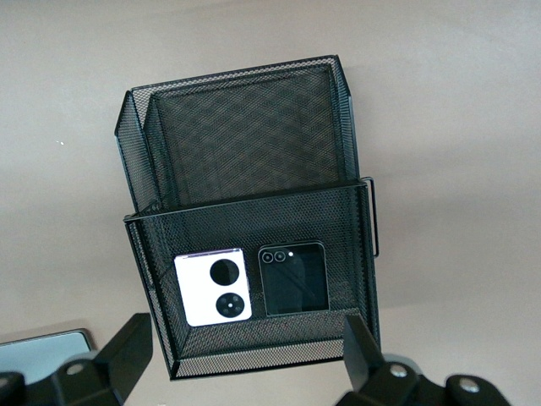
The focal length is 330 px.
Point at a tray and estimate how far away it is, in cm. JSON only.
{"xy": [254, 364], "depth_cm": 37.9}
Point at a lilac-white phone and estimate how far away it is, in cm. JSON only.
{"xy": [213, 287], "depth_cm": 35.5}
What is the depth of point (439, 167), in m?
0.46
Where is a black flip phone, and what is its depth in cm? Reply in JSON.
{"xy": [293, 280], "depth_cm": 35.4}
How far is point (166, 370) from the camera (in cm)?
55.9
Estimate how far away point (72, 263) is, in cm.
51.0
